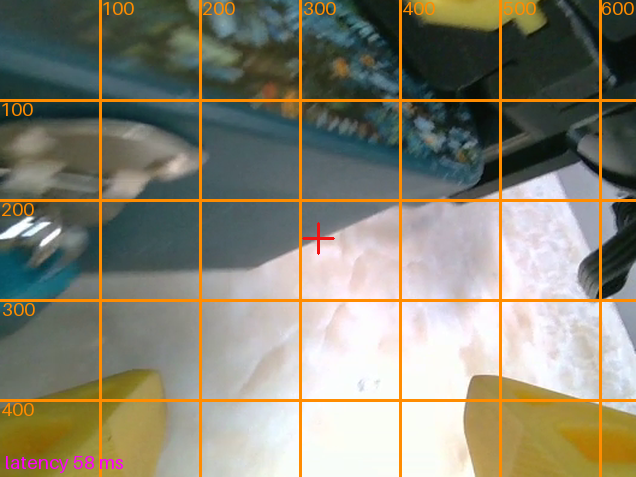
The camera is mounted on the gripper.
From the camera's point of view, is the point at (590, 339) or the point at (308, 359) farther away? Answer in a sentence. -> Of the point at (308, 359) and the point at (590, 339), the more distant from the viewpoint is the point at (590, 339).
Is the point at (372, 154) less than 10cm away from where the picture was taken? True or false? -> true
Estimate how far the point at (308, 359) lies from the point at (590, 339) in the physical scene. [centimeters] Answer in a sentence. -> The estimated distance from the point at (308, 359) to the point at (590, 339) is 33.6cm.
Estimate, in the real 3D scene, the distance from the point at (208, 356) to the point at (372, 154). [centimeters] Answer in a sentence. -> Measured point to point, the point at (208, 356) and the point at (372, 154) are 7.9cm apart.
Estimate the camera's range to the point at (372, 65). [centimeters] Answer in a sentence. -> In camera coordinates, the point at (372, 65) has a depth of 7.7cm.
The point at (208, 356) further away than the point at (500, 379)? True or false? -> true
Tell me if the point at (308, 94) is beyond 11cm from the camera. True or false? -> false
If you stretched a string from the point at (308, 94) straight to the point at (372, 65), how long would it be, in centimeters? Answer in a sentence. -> In the real scene, the point at (308, 94) and the point at (372, 65) are separated by 1.9cm, point to point.
